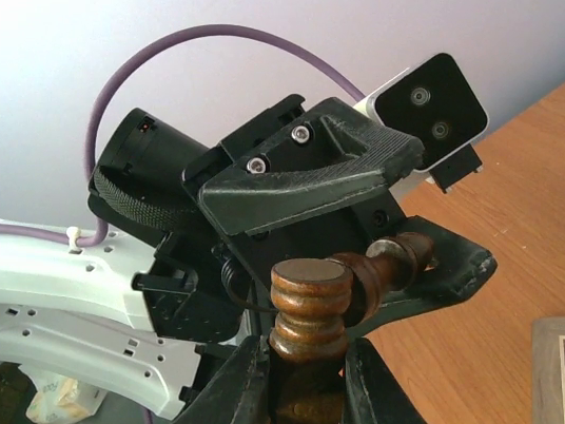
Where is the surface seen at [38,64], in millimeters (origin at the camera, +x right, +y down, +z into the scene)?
(-311, -188, 539)

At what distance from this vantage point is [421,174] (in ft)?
0.65

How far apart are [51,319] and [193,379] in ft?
0.45

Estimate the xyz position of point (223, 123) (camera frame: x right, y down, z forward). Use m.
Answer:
(-0.086, -0.131, 0.618)

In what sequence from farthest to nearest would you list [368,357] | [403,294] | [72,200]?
[72,200] → [403,294] → [368,357]

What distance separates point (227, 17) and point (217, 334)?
43.1 centimetres

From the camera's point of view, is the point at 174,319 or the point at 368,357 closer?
the point at 368,357

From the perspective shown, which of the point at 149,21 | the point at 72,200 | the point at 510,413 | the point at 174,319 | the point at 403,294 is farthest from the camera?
the point at 72,200

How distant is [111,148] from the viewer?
224mm

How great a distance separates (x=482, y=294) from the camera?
440 millimetres

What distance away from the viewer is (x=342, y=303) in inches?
3.15

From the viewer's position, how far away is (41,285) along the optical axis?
0.31 m

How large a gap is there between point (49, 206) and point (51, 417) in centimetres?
40.2

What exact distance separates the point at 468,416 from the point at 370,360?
0.36 metres

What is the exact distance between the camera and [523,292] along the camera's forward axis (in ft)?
1.35

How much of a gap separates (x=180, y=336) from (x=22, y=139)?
44.3 cm

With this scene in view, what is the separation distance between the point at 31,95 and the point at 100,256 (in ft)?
1.23

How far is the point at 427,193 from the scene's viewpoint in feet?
2.02

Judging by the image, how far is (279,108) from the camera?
0.18m

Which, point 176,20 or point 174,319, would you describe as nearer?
point 174,319

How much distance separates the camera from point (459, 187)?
58.1 centimetres

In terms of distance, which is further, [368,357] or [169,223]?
[169,223]

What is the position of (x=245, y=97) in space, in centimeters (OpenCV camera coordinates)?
(-5.4, -16.7, 60.5)
